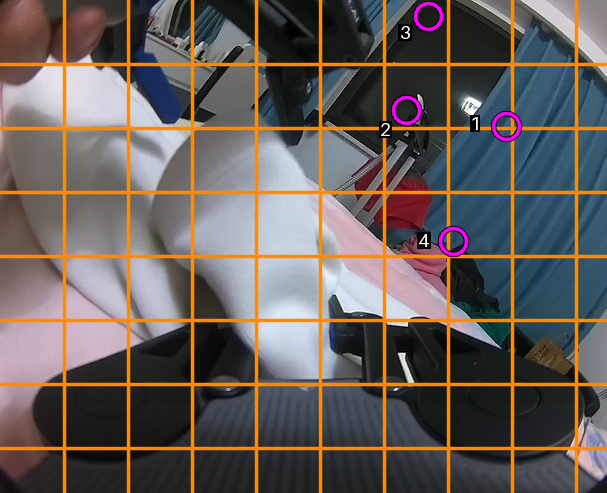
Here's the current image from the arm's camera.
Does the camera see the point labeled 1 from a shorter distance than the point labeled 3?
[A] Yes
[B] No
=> [A] Yes
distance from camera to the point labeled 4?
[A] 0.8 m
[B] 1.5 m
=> [B] 1.5 m
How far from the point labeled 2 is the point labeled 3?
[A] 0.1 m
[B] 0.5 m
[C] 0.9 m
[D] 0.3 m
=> [C] 0.9 m
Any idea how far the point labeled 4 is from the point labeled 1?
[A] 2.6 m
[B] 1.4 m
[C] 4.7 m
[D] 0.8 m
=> [D] 0.8 m
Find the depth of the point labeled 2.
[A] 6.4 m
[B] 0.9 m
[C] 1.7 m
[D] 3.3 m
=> [C] 1.7 m
